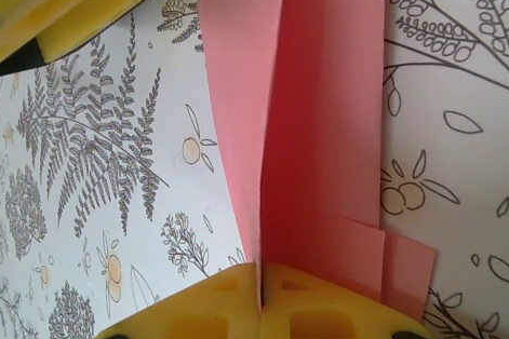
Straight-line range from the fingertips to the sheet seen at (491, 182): 0.052 meters.
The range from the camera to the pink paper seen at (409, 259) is 0.075 meters.
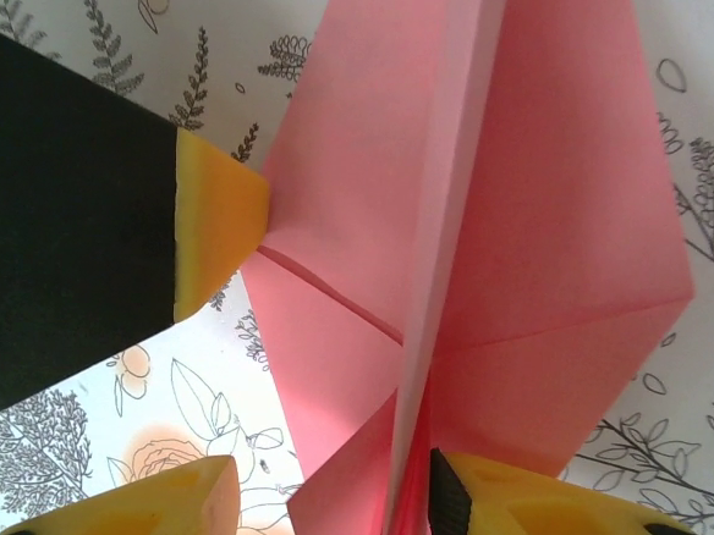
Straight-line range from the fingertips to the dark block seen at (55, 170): 0.072 meters.
